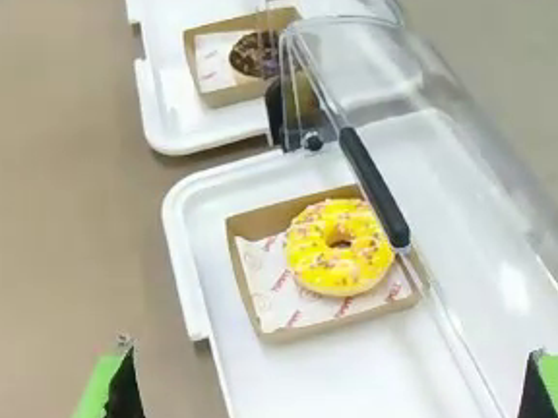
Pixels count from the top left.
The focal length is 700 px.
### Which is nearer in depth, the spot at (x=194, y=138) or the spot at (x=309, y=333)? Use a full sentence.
Comparing how far the spot at (x=194, y=138) and the spot at (x=309, y=333) are from the camera, the nearer is the spot at (x=309, y=333).

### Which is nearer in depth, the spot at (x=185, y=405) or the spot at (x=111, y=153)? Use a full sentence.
Comparing how far the spot at (x=185, y=405) and the spot at (x=111, y=153) are from the camera, the nearer is the spot at (x=185, y=405).

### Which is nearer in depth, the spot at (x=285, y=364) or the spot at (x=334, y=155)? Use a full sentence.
Comparing how far the spot at (x=285, y=364) and the spot at (x=334, y=155) are from the camera, the nearer is the spot at (x=285, y=364).

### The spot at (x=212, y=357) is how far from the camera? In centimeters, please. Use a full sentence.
Relative to the camera, the spot at (x=212, y=357) sits at a depth of 56.2 cm.

